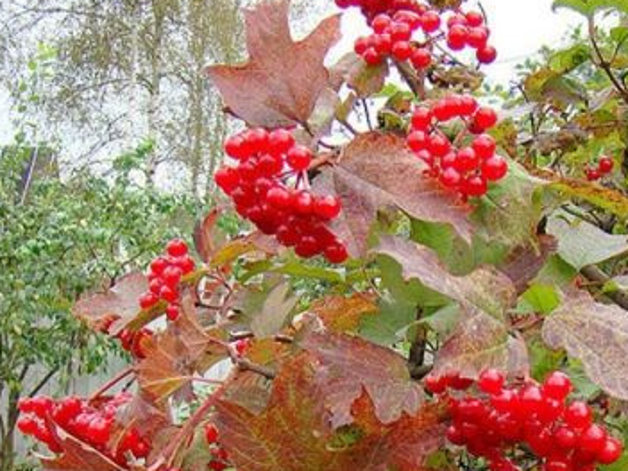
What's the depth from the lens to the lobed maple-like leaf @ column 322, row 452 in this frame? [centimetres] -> 60.6 centimeters
